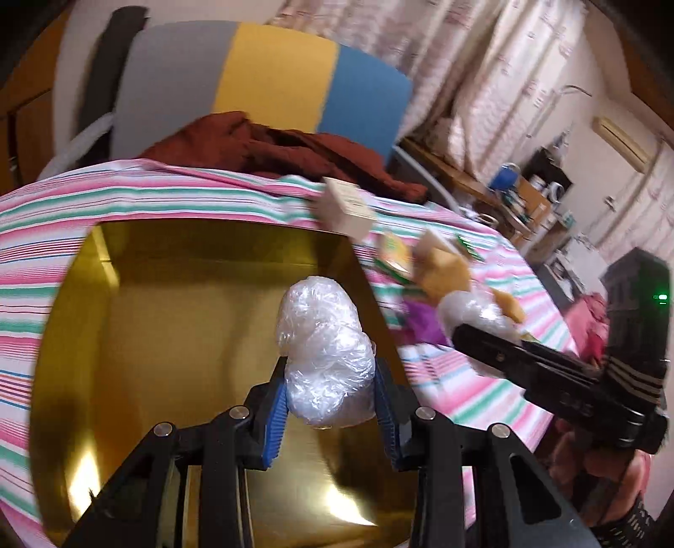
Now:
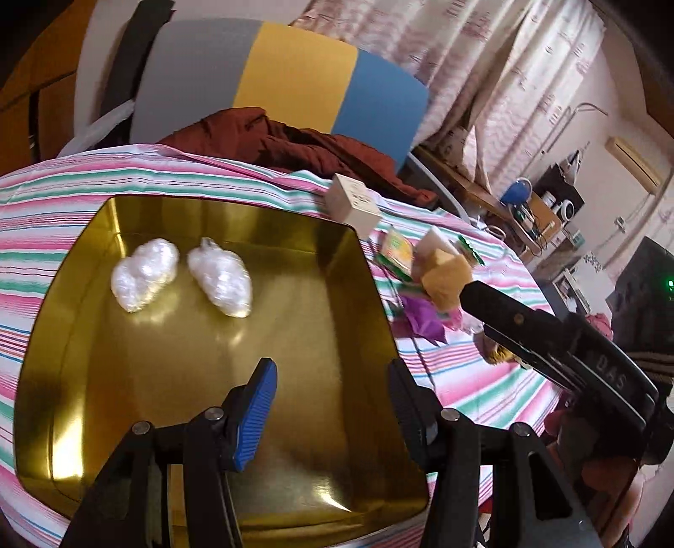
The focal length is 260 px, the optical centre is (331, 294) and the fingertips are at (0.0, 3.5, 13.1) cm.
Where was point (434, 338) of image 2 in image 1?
[438, 343]
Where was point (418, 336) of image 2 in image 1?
[421, 342]
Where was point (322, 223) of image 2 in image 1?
[317, 235]
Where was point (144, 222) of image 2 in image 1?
[131, 246]
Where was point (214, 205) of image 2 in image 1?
[202, 221]
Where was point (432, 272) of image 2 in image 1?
[431, 273]
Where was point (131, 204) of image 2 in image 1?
[117, 228]
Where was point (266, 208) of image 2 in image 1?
[255, 223]
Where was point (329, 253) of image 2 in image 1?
[327, 264]
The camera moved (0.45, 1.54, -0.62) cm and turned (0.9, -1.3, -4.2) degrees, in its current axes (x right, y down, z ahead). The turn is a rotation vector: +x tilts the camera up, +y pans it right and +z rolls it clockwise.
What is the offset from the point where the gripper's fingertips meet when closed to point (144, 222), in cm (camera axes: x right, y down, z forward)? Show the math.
Match in image 1: (131, 246)
Lens distortion: too large to triangulate
Depth by eye ≈ 21.5 cm
Right of the camera ≈ -19.8 cm
Down from the camera ≈ -7.6 cm
Offset = (right, down, depth) - fingertips = (-19.8, -7.6, 21.5) - (0.0, 3.5, 13.1) = (-19.8, -11.1, 8.4) cm
Between the fingers? no
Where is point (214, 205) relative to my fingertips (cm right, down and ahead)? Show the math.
Match in image 1: (202, 221)
Lens distortion: too large to triangulate
Depth by eye ≈ 22.9 cm
Right of the camera ≈ -11.7 cm
Down from the camera ≈ -8.9 cm
Offset = (right, down, depth) - fingertips = (-11.7, -8.9, 22.9) - (0.0, 3.5, 13.1) = (-11.7, -12.4, 9.8) cm
Between the fingers? no
